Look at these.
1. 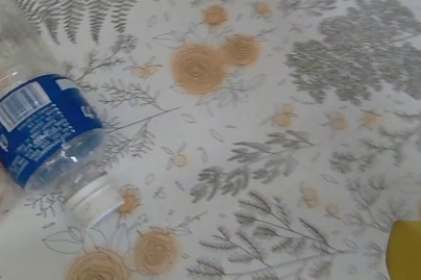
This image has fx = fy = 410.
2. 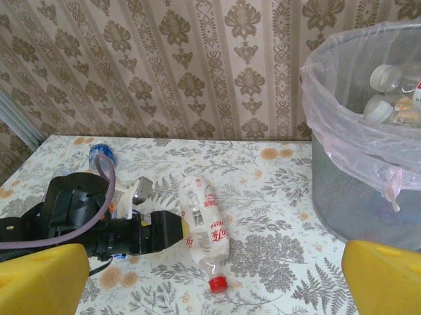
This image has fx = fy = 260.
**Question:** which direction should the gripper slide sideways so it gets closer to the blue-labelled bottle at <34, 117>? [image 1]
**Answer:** left

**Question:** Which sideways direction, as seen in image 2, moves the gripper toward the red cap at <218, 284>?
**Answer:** right

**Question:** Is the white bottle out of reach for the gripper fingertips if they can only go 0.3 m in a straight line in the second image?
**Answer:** yes

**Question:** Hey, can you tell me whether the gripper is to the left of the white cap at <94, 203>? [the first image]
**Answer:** no

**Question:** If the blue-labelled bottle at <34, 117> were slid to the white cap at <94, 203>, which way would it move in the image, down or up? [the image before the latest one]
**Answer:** down

